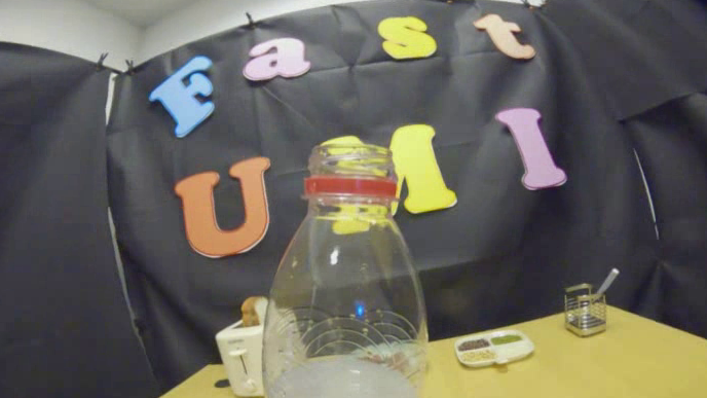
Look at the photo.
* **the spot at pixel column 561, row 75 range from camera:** 95.4cm
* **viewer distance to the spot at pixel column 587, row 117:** 90.9cm
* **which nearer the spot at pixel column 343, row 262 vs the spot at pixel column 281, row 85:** the spot at pixel column 343, row 262
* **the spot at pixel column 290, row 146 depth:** 92.3cm
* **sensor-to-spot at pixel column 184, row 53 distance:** 108.6cm
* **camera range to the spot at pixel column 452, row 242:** 81.4cm
